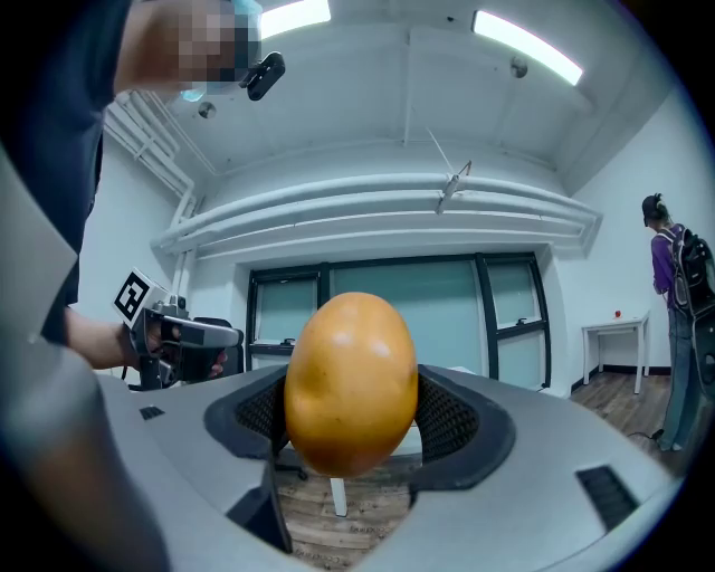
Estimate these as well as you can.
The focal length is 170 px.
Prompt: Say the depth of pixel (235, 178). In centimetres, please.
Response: Roughly 190 cm from the viewpoint.

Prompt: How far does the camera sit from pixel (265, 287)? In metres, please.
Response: Around 1.90 m.

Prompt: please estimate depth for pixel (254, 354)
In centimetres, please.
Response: Pixel (254, 354) sits about 169 cm away.

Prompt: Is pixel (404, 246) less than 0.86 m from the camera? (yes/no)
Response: no

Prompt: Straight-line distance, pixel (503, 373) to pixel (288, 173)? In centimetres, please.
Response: Straight line: 345 cm.

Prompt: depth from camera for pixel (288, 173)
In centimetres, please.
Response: Roughly 178 cm from the viewpoint.

